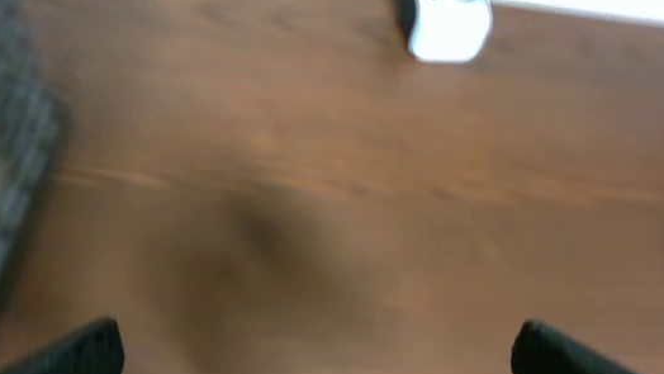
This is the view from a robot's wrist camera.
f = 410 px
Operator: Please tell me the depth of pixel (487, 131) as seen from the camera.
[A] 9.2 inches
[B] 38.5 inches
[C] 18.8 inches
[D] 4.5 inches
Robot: C
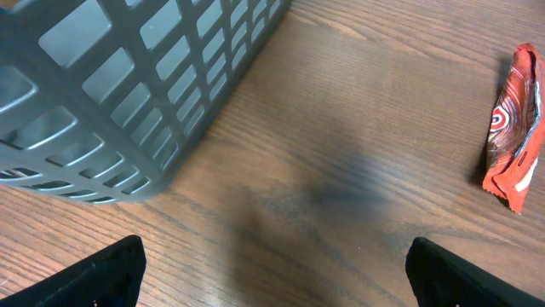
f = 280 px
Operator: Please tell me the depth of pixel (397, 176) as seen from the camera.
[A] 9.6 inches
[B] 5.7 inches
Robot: A
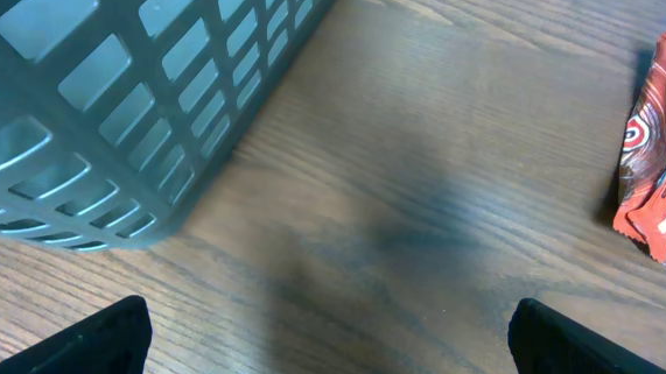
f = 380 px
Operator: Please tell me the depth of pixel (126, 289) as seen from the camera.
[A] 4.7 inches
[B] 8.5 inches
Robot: B
